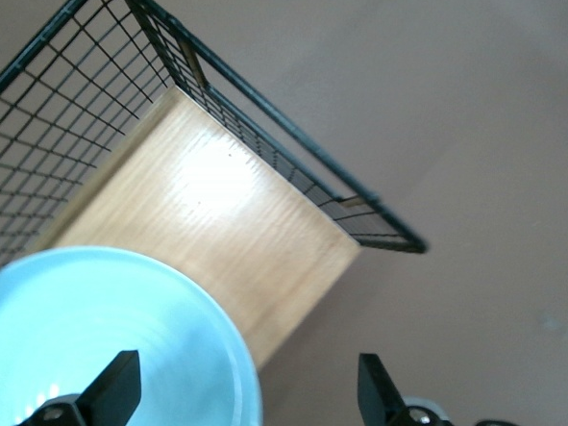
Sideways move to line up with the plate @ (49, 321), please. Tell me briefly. Just about 12 cm left.
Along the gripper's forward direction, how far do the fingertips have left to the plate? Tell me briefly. Approximately 5 cm.
